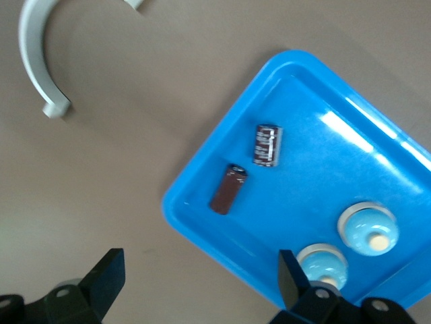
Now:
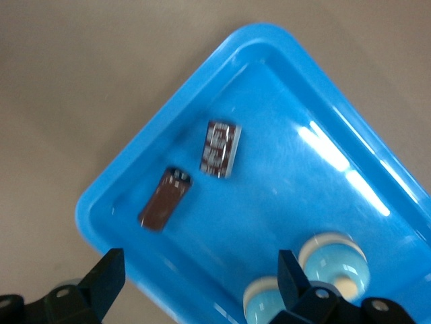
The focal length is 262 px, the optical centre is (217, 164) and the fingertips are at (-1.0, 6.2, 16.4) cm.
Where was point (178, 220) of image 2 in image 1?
[238, 203]
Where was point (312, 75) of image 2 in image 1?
[332, 81]
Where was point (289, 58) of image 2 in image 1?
[313, 72]
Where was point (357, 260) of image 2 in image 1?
[386, 220]
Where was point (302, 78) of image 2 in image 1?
[325, 86]
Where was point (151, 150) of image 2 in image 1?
[214, 154]
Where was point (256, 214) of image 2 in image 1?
[300, 193]
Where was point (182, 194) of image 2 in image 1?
[240, 183]
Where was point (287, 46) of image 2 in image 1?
[311, 64]
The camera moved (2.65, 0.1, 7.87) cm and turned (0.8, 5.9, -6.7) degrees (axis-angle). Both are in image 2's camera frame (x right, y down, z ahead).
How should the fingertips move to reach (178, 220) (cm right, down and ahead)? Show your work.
Same point in image 1: (238, 203)
Lens distortion: small
With the camera's turn undone = (238, 203) rotated by (-0.8, -5.9, 6.7) degrees = (206, 207)
Shift in x = 206 - 178 = 28 px
Pixels from centre = 206 - 217 = -11 px
Depth = (focal length * move right - pixels from centre * move ahead) / shift = (262 * 2.65 - (-11) * 7.87) / 28 = (694.3 - (-86.57)) / 28 = 780.87 / 28 = 27.9 cm
Right of the camera = (x - centre x) * depth / focal length = (178 - 217) * 27.9 / 262 = -4.2 cm
Down from the camera = (y - centre y) * depth / focal length = (220 - 164) * 27.9 / 262 = 6.0 cm
From the fingertips = (right, down, depth) - fingertips = (-4.2, 6.0, 27.9) - (-1.0, 6.2, 16.4) = (-3.2, -0.2, 11.5) cm
Between the fingers? no
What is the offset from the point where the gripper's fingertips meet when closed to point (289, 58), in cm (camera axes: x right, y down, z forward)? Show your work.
Same point in image 1: (313, 72)
Lens distortion: small
With the camera's turn undone = (313, 72) rotated by (-0.8, -5.9, 6.7) degrees = (292, 89)
Shift in y = 89 - 58 = 31 px
Pixels from centre = 89 - 164 = -75 px
Depth = (focal length * move down - pixels from centre * move ahead) / shift = (262 * 0.1 - (-75) * 7.87) / 31 = (26.2 - (-590.25)) / 31 = 616.45 / 31 = 19.9 cm
Right of the camera = (x - centre x) * depth / focal length = (289 - 217) * 19.9 / 262 = 5.5 cm
Down from the camera = (y - centre y) * depth / focal length = (58 - 164) * 19.9 / 262 = -8.1 cm
From the fingertips = (right, down, depth) - fingertips = (5.5, -8.1, 19.9) - (-1.0, 6.2, 16.4) = (6.5, -14.3, 3.5) cm
Between the fingers? no
